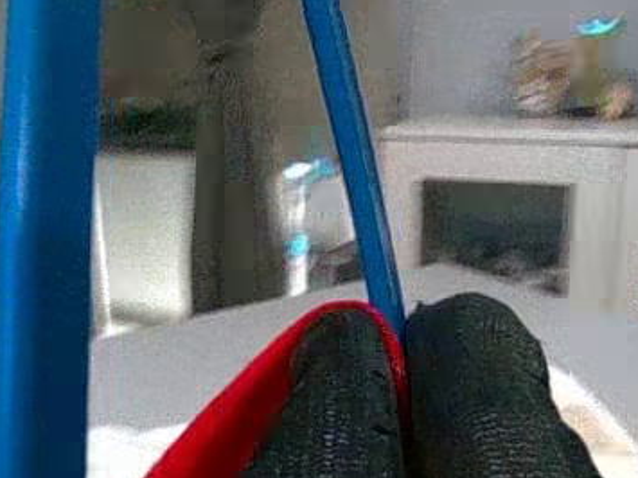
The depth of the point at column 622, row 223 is 115.7cm.
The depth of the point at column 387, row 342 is 9.0cm.
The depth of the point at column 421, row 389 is 8.0cm.
